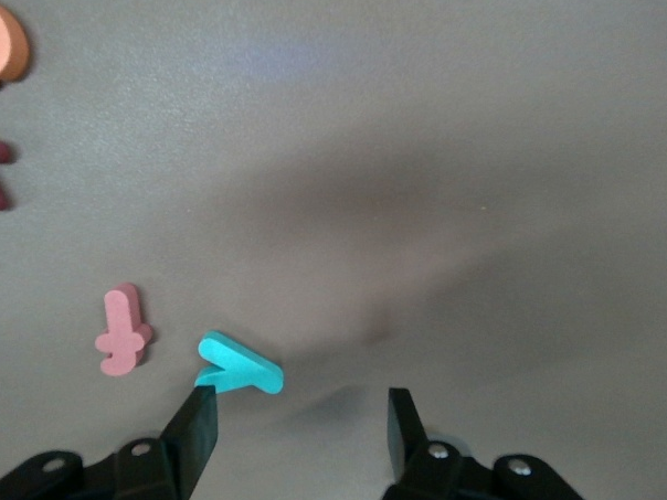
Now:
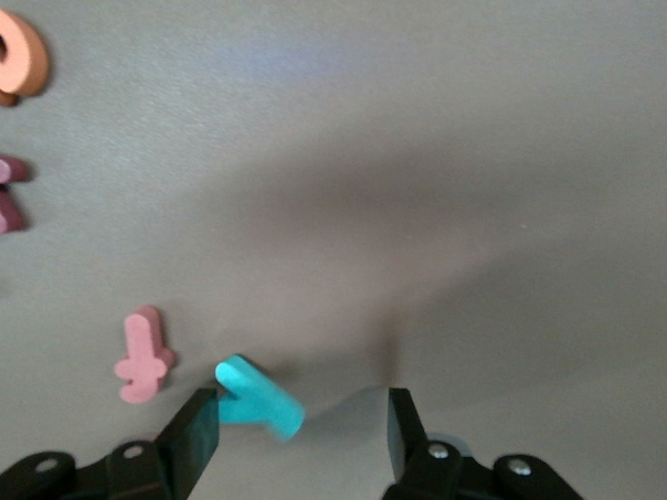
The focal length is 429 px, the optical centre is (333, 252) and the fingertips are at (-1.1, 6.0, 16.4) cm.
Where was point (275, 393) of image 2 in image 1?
[260, 366]
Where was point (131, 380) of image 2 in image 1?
[111, 353]
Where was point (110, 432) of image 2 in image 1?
[91, 405]
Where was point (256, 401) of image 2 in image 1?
[241, 372]
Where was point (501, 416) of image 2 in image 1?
[489, 405]
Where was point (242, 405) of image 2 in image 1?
[225, 376]
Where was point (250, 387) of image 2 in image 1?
[234, 360]
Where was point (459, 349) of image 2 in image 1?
[447, 340]
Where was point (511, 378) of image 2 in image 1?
[498, 368]
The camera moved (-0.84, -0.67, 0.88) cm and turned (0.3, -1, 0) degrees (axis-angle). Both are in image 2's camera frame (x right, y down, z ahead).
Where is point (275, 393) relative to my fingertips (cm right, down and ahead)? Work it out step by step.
In image 1: (260, 366)
Lens distortion: small
With the camera's turn undone = (260, 366) rotated by (-0.3, 1, 0) degrees = (268, 368)
Shift in y = 368 - 393 = -25 px
Pixels from centre = 368 - 252 = 116 px
Depth = (focal length * move down - pixels from centre * move ahead) / shift = (429 * (-0.67) - 116 * 0.88) / (-25) = (-287.43 - 102.08) / (-25) = -389.51 / (-25) = 15.6 cm
Right of the camera = (x - centre x) * depth / focal length = (275 - 333) * 15.6 / 429 = -2.1 cm
Down from the camera = (y - centre y) * depth / focal length = (393 - 252) * 15.6 / 429 = 5.1 cm
Offset = (right, down, depth) - fingertips = (-2.1, 5.1, 15.6) - (-1.1, 6.0, 16.4) = (-1.0, -0.9, -0.8) cm
Is that point where the fingertips would close? yes
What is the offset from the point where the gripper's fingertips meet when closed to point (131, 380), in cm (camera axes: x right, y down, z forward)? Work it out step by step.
In image 1: (111, 353)
Lens distortion: small
With the camera's turn undone = (111, 353) rotated by (-0.3, 1, 0) degrees = (120, 354)
Shift in y = 354 - 380 = -26 px
Pixels from centre = 354 - 252 = 102 px
Depth = (focal length * move down - pixels from centre * move ahead) / shift = (429 * (-0.67) - 102 * 0.88) / (-26) = (-287.43 - 89.76) / (-26) = -377.19 / (-26) = 14.5 cm
Right of the camera = (x - centre x) * depth / focal length = (131 - 333) * 14.5 / 429 = -6.8 cm
Down from the camera = (y - centre y) * depth / focal length = (380 - 252) * 14.5 / 429 = 4.3 cm
Offset = (right, down, depth) - fingertips = (-6.8, 4.3, 14.5) - (-1.1, 6.0, 16.4) = (-5.7, -1.7, -1.9) cm
Is that point where the fingertips would close? no
